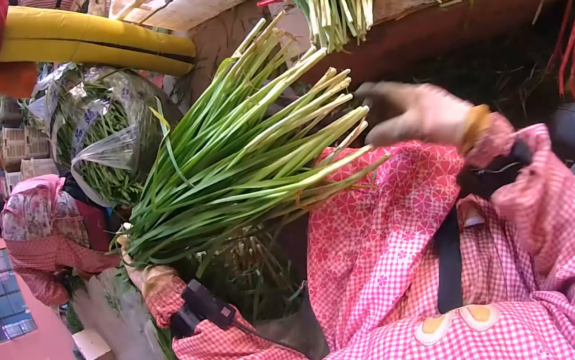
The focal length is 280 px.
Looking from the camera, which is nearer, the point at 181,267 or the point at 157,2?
the point at 181,267

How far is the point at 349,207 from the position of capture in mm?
345

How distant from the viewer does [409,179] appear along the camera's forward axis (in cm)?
33.5

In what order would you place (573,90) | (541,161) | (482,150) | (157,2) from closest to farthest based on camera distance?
(541,161)
(482,150)
(573,90)
(157,2)

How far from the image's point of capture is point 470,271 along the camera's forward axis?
0.830ft

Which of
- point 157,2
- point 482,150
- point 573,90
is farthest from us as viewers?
point 157,2

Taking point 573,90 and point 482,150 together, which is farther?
point 573,90

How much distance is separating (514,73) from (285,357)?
0.73 meters

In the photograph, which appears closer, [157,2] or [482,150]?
[482,150]

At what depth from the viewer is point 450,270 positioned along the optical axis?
0.27m

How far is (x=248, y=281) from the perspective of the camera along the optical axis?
46.9 centimetres

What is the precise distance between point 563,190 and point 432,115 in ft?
0.52

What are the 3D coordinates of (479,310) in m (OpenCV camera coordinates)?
(0.161, 0.121, 0.181)

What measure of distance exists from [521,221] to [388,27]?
0.37m

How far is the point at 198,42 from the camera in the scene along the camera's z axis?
0.96 m

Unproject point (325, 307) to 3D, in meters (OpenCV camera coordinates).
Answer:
(0.047, 0.176, 0.352)

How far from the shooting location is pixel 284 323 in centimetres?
42.0

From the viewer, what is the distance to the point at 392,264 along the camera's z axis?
278 mm

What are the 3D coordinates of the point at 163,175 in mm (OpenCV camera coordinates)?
(-163, -3, 340)

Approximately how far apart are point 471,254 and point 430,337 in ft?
0.44

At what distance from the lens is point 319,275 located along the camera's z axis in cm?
35.0

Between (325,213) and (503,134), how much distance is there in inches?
8.86

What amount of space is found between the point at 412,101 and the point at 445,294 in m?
0.21
